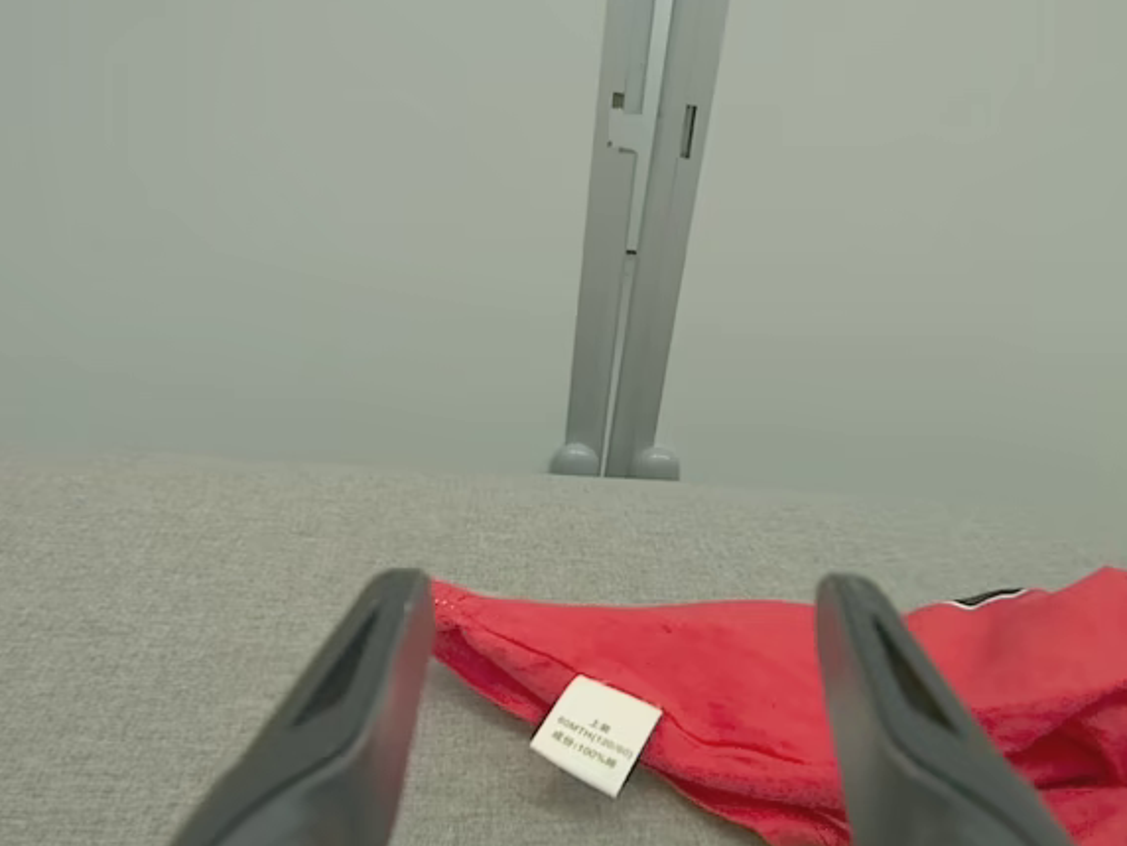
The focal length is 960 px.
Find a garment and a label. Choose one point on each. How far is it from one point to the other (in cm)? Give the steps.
Garment: at (1045, 703), depth: about 23.9 cm
Label: at (596, 732), depth: about 25.0 cm
Gap across the image: about 11.3 cm
Depth gap = 25.0 - 23.9 = 1.1 cm
Total distance = sqrt(gap across the image^2 + depth gap^2) = sqrt(11.3^2 + 1.1^2) = 11.4 cm
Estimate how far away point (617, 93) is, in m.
0.660
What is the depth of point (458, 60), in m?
0.636
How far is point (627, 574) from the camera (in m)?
0.365
